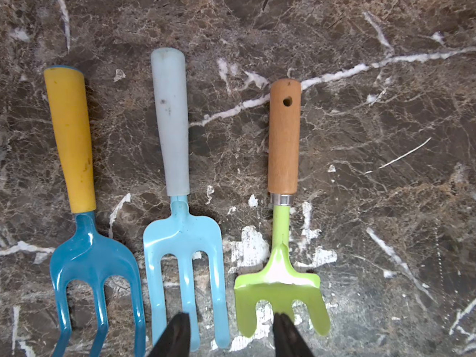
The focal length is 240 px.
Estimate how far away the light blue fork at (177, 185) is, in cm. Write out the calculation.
Real size ≈ 22.2 cm
Opposite edges: (166, 48), (191, 350)
Apparent size = √((191 - 166)² + (350 - 48)²) = 303 px
Distance = focal length · real size / apparent size = 240 · 22.2 / 303 = 17.6 cm
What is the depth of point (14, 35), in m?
0.194
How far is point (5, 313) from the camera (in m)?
0.206
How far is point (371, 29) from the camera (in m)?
0.199
